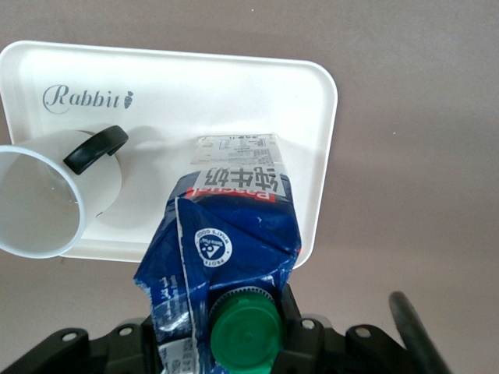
Could you figure out which of the black handle and the cup is farther away? Reply in plain English.
Answer:
Of the black handle and the cup, the one farther from the camera is the cup.
Need the farther of the green cap and the tray from the camera. Reply in plain English.
Answer:
Out of the green cap and the tray, the one further from the camera is the tray.
how wide the black handle is, in m? Reply in plain English.
Answer:
The black handle has a width of 0.016 metres.
If you measured the black handle with a tape, what would you get along its longest side, in m? Reply in plain English.
Answer:
In real life, the black handle is about 0.054 metres long.
